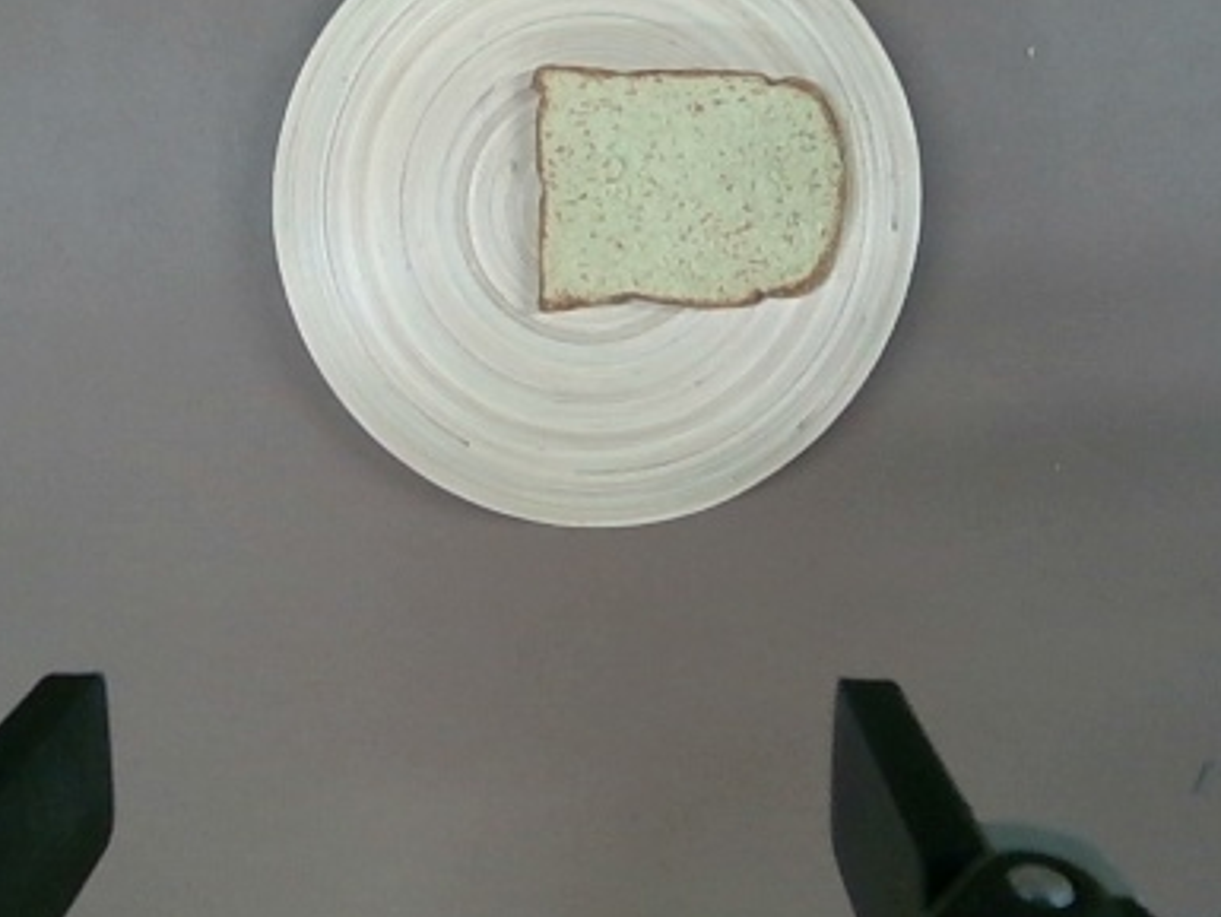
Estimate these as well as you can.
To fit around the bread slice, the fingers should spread 0.142 metres.
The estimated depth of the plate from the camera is 0.599 metres.
